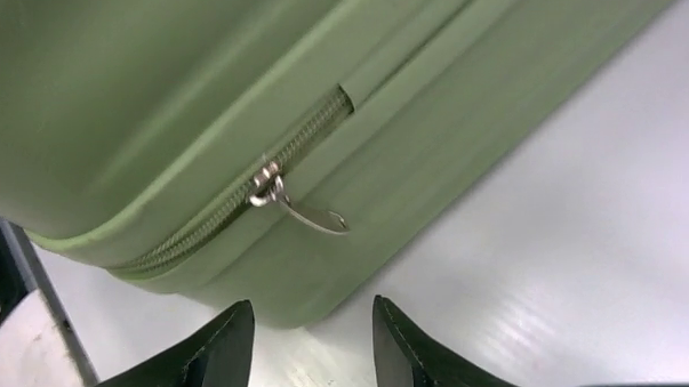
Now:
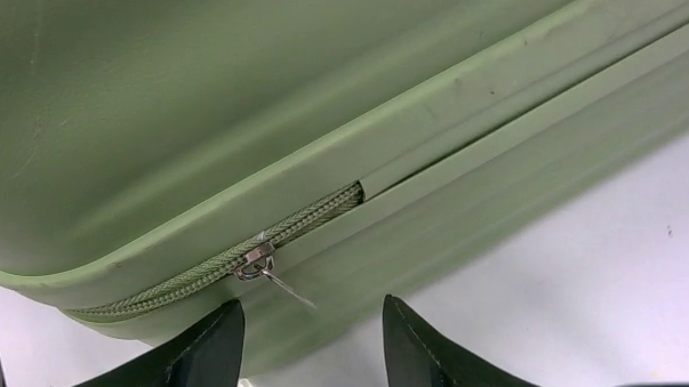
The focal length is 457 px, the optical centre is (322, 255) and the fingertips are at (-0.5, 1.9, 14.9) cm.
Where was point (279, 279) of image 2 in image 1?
[296, 211]
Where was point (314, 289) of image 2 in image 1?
[335, 219]
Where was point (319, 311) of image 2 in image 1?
[348, 245]
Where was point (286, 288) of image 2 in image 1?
[306, 221]
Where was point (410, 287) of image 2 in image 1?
[437, 206]
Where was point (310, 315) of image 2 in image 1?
[340, 253]
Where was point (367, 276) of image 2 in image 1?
[386, 199]
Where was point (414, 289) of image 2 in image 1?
[442, 208]
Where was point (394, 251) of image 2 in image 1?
[409, 168]
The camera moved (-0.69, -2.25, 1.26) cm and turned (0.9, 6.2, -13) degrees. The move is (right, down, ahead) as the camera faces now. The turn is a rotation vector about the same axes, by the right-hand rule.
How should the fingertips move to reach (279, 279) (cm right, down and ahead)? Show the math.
Same point in image 1: (296, 211)
Lens distortion: small
Corrected for the turn = (296, 211) rotated by (-0.9, -6.2, 13) degrees = (256, 207)
Shift in y = 207 − 279 = -72 px
Pixels from centre = 207 − 255 = -48 px
Depth = (focal length × move down − pixels from centre × move ahead) / shift = (457 × (-2.25) − (-48) × 1.26) / (-72) = (-1028.25 − (-60.48)) / (-72) = -967.77 / (-72) = 13.4 cm
Right of the camera = (x − centre x) × depth / focal length = (279 − 322) × 13.4 / 457 = -1.3 cm
Down from the camera = (y − centre y) × depth / focal length = (279 − 255) × 13.4 / 457 = 0.7 cm
Offset = (right, down, depth) − fingertips = (-1.3, 0.7, 13.4) − (-0.5, 1.9, 14.9) = (-0.8, -1.2, -1.5) cm
Between the fingers? no
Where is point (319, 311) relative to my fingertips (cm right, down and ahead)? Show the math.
Same point in image 1: (348, 245)
Lens distortion: small
Corrected for the turn = (348, 245) rotated by (-0.9, -6.2, 13) degrees = (300, 253)
Shift in y = 253 − 311 = -58 px
Pixels from centre = 253 − 255 = -2 px
Depth = (focal length × move down − pixels from centre × move ahead) / shift = (457 × (-2.25) − (-2) × 1.26) / (-58) = (-1028.25 − (-2.52)) / (-58) = -1025.73 / (-58) = 17.7 cm
Right of the camera = (x − centre x) × depth / focal length = (319 − 322) × 17.7 / 457 = -0.1 cm
Down from the camera = (y − centre y) × depth / focal length = (311 − 255) × 17.7 / 457 = 2.2 cm
Offset = (right, down, depth) − fingertips = (-0.1, 2.2, 17.7) − (-0.5, 1.9, 14.9) = (0.4, 0.3, 2.8) cm
Between the fingers? no
